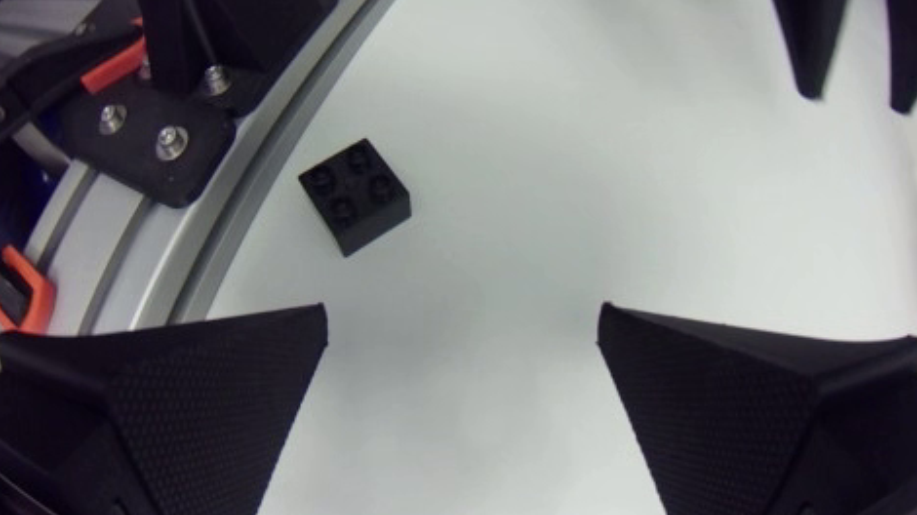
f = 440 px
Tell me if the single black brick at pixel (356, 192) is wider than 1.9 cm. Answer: Yep.
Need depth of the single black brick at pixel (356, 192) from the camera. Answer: 6.3 in.
